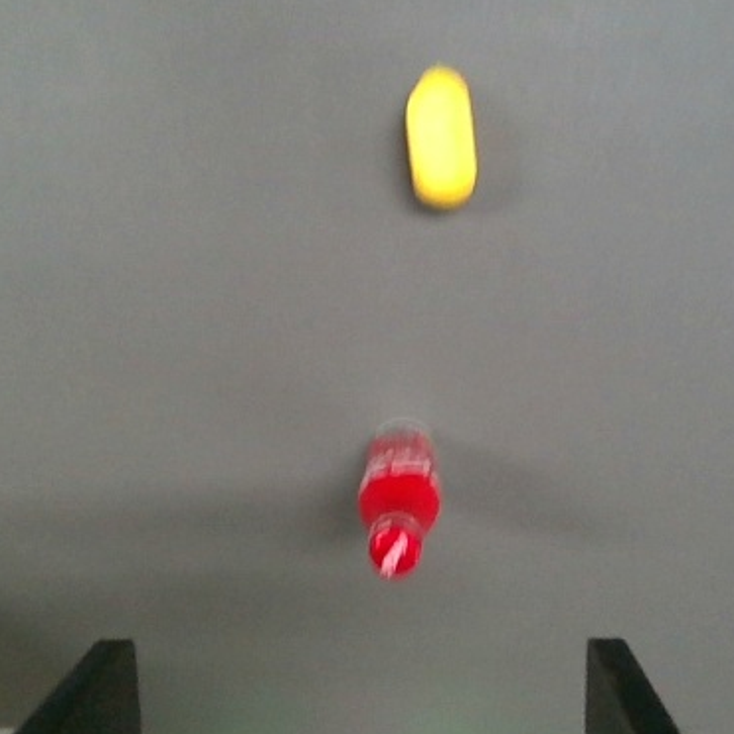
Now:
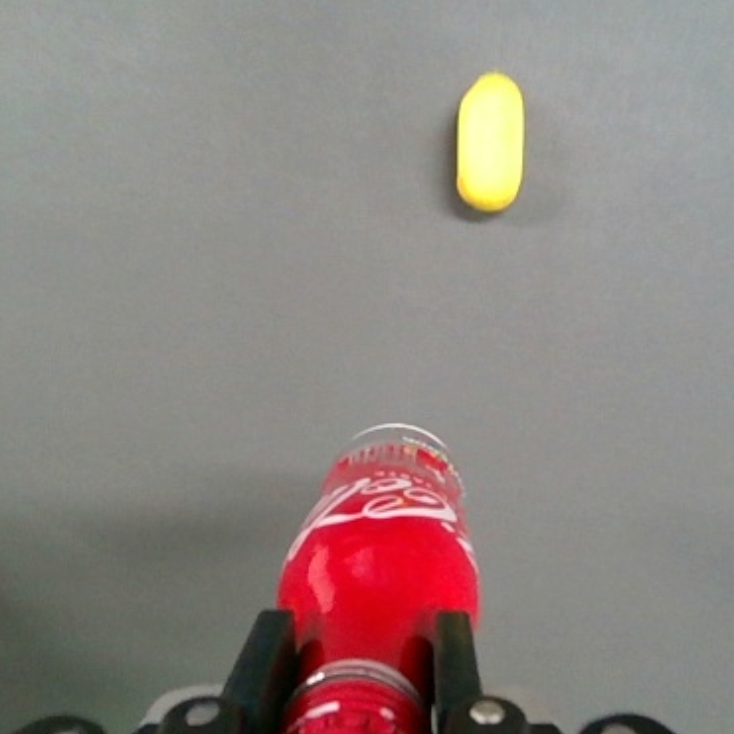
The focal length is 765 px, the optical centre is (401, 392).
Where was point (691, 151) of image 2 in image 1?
[643, 118]
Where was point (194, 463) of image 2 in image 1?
[198, 484]
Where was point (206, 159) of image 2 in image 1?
[167, 188]
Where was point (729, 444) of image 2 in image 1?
[714, 401]
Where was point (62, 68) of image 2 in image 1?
[13, 117]
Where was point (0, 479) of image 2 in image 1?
[16, 522]
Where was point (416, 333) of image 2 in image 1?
[394, 332]
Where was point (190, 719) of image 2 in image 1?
on the gripper
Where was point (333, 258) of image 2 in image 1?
[303, 269]
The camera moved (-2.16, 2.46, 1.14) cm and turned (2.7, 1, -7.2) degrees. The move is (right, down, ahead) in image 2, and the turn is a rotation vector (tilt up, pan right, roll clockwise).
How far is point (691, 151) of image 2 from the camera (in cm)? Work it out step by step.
In image 1: (643, 118)
Lens distortion: small
Corrected for the turn = (643, 118) rotated by (-2.7, -1, 7.2) degrees = (654, 190)
Shift in y = 190 - 151 = 39 px
Pixels from centre = 190 - 392 = -202 px
Depth = (focal length × move down - pixels from centre × move ahead) / shift = (765 × 2.46 - (-202) × 1.14) / 39 = (1881.9 - (-230.28)) / 39 = 2112.18 / 39 = 54.2 cm
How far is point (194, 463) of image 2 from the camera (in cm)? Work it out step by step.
In image 1: (198, 484)
Lens distortion: small
Corrected for the turn = (198, 484) rotated by (-2.7, -1, 7.2) degrees = (170, 494)
Shift in y = 494 - 463 = 31 px
Pixels from centre = 494 - 392 = 102 px
Depth = (focal length × move down - pixels from centre × move ahead) / shift = (765 × 2.46 - 102 × 1.14) / 31 = (1881.9 - 116.28) / 31 = 1765.62 / 31 = 57.0 cm
